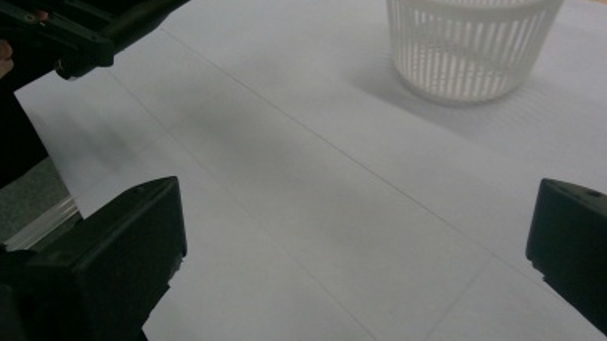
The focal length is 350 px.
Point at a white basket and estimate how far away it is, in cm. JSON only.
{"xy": [471, 24], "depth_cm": 23.9}
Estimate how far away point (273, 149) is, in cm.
31.8
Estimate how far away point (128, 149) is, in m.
0.357
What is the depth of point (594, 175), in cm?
24.3
